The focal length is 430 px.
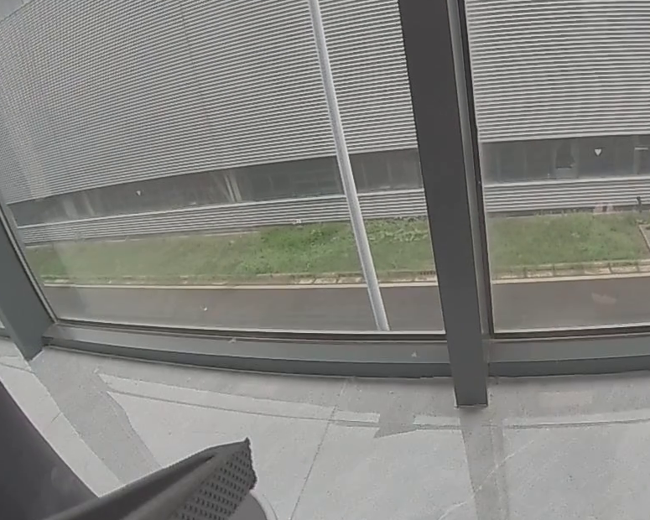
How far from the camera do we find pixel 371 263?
90.6 centimetres

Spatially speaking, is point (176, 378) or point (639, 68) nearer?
point (639, 68)

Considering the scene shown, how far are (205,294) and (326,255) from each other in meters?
0.39

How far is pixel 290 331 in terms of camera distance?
1105 mm

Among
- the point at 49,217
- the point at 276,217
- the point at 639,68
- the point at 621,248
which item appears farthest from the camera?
the point at 49,217

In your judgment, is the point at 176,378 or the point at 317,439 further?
the point at 176,378

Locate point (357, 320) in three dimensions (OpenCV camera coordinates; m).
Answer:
(0.072, 0.141, 1.007)

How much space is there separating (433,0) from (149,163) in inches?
28.89

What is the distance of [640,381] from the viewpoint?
70.5 centimetres

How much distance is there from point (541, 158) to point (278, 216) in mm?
537

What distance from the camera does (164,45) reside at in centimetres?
80.8

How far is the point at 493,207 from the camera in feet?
2.40

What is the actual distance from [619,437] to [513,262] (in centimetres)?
38.7

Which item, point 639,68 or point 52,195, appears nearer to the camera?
point 639,68

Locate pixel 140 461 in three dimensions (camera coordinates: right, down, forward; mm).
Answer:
(-428, 445, 935)

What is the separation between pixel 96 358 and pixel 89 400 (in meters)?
0.21

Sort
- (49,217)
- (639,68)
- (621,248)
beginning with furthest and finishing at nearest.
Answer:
(49,217) > (621,248) > (639,68)

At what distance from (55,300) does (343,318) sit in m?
1.08

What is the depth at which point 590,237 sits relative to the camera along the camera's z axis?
694 mm

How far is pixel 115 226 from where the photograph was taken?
3.714 ft

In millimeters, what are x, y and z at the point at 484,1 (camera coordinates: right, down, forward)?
(220, -388, 550)

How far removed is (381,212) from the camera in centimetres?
83.3

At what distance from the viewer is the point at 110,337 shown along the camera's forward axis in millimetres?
1340
